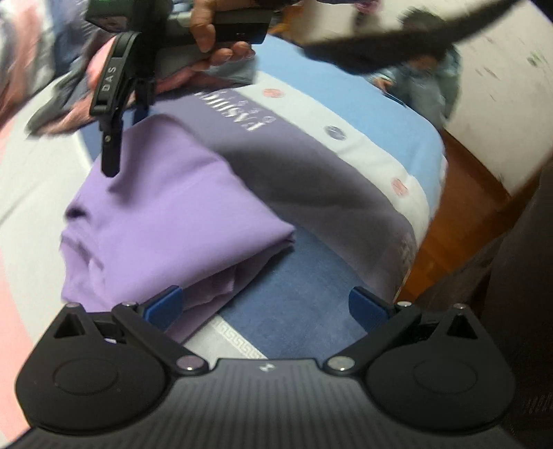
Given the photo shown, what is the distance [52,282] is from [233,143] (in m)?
0.34

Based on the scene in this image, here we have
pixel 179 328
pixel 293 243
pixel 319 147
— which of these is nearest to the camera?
pixel 179 328

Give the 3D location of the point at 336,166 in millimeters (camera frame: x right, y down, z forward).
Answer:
(112, -96, 387)

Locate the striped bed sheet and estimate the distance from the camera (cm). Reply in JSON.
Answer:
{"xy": [311, 166], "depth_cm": 37.7}

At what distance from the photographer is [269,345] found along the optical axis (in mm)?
232

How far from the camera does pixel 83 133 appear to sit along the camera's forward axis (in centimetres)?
36.2

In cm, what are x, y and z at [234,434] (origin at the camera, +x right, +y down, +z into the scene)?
(-0.6, 3.9, 3.5)

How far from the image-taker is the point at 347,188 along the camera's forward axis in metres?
0.37

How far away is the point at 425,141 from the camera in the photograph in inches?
20.27

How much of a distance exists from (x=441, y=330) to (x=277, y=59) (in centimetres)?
78.2

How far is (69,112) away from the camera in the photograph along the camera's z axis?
35.8 centimetres

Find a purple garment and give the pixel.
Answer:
[166, 214]

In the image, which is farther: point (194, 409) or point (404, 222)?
point (404, 222)

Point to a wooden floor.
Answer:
(467, 225)

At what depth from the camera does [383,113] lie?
1.760 feet

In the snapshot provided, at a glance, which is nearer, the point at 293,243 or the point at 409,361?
the point at 409,361

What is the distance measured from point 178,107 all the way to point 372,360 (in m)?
0.49

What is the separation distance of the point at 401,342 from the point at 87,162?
17.90 inches

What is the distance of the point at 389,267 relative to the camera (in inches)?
12.06

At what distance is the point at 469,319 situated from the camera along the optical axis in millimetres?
68
